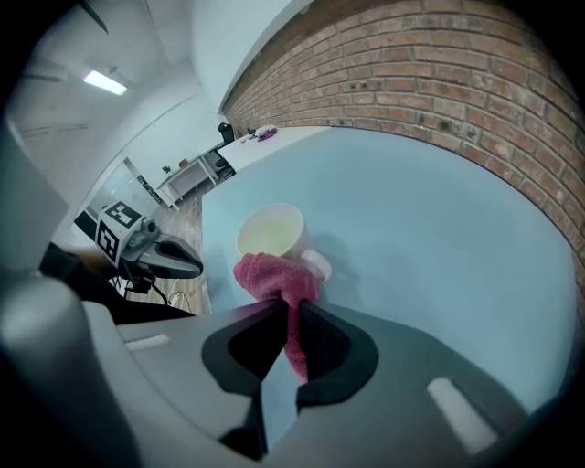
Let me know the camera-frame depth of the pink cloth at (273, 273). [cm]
around 11 centimeters
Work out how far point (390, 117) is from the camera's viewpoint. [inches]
around 15 inches
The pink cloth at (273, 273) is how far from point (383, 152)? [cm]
around 47 centimeters
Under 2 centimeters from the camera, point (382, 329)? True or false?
false
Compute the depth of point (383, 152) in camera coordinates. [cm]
around 35 centimeters
